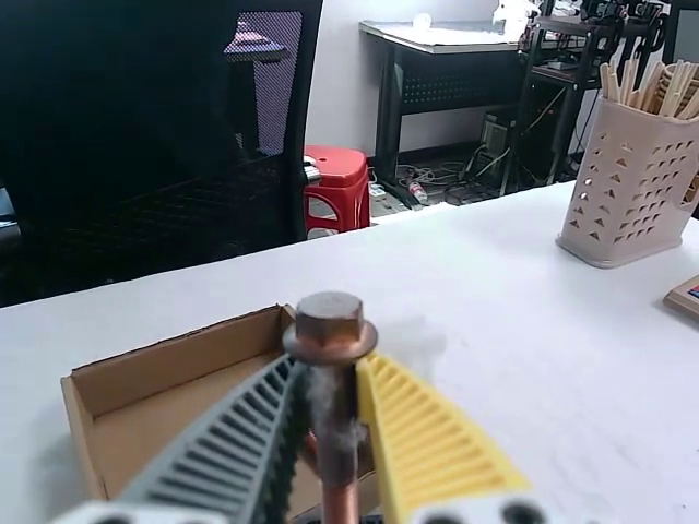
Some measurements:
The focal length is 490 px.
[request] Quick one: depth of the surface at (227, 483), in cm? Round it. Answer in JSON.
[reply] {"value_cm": 8}
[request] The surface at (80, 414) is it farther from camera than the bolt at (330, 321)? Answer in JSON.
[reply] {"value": true}
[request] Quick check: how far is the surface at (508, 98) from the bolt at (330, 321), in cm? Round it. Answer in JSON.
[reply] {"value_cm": 233}
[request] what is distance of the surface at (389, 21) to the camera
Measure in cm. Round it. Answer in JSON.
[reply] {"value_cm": 202}
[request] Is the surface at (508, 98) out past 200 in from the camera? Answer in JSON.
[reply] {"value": false}
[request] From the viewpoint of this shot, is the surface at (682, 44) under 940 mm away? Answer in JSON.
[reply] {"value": false}
